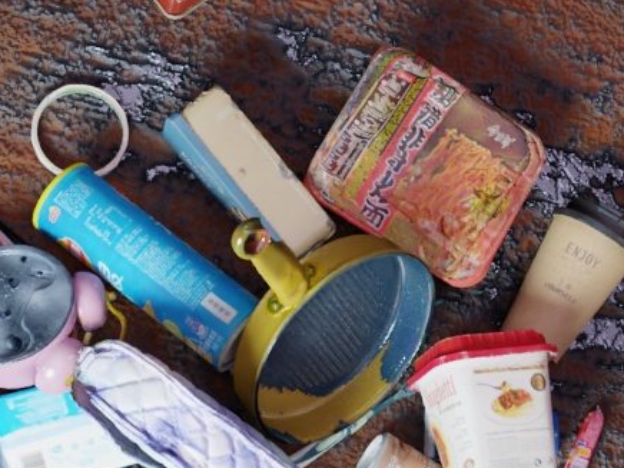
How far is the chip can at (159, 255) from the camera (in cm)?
111.9
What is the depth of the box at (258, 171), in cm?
115.8
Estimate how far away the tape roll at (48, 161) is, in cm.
117.2
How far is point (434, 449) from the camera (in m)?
1.200
